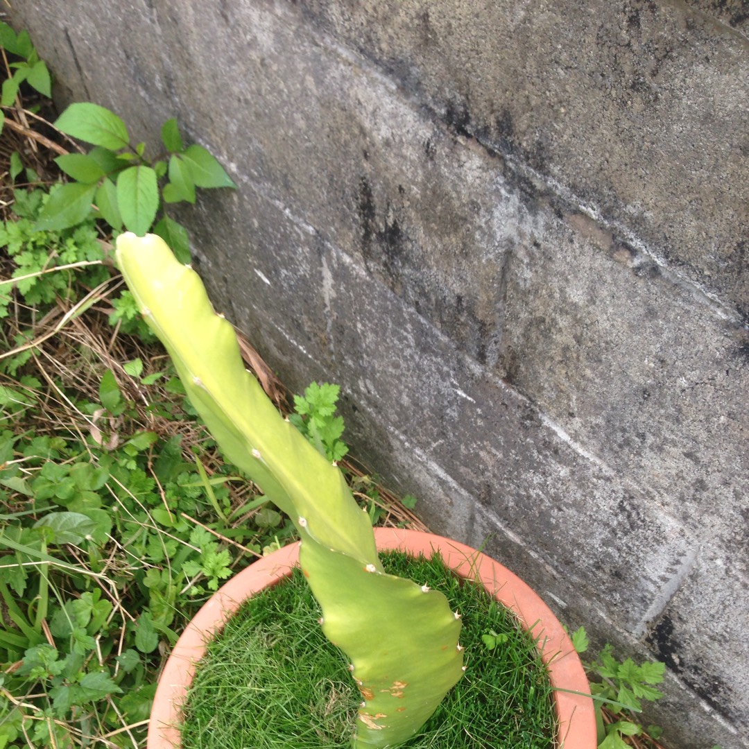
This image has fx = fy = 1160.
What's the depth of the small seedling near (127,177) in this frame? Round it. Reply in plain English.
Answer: From the viewpoint of this photo, the small seedling near (127,177) is 1.17 m away.
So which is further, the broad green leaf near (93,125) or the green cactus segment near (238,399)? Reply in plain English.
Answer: Between the broad green leaf near (93,125) and the green cactus segment near (238,399), the one lying at greater depth is the broad green leaf.
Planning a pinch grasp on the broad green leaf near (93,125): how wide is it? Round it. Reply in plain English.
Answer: The physical width of the broad green leaf near (93,125) comes out to 0.04 m.
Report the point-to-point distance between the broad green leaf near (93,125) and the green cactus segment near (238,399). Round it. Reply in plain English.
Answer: The broad green leaf near (93,125) and the green cactus segment near (238,399) are 0.57 m apart.
